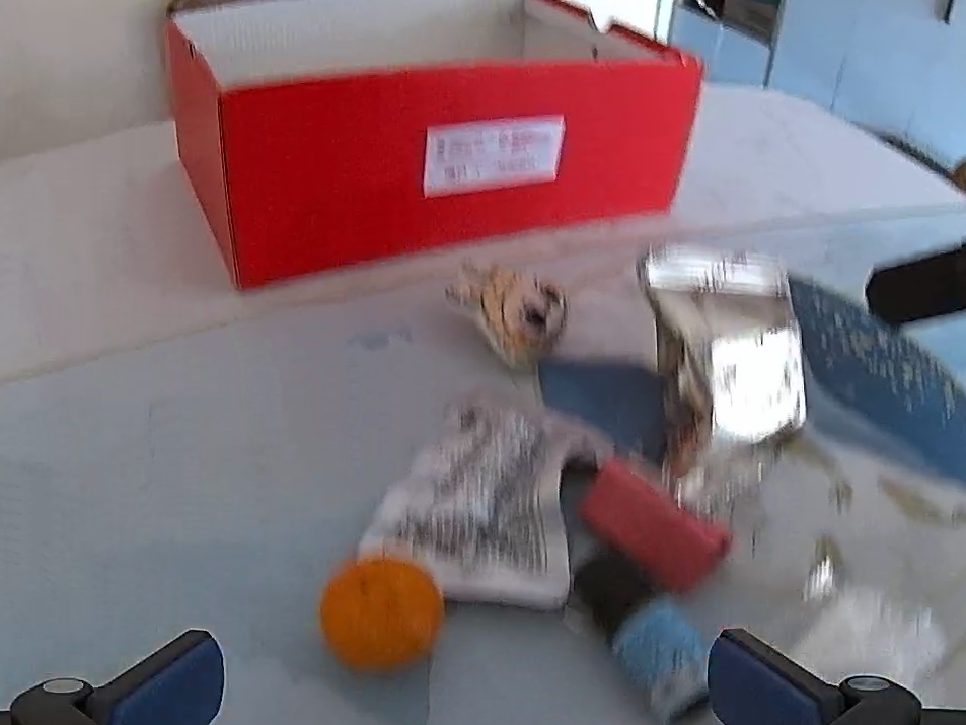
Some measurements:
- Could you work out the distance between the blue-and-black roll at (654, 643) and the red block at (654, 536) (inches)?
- 1.8 in
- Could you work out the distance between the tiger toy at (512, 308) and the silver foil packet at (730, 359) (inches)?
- 3.9 in
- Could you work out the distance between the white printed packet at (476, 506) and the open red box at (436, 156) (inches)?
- 7.7 in
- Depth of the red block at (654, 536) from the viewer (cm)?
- 25.0 cm
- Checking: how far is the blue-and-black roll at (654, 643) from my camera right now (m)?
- 0.214 m
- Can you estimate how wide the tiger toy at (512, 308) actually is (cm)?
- 5.0 cm
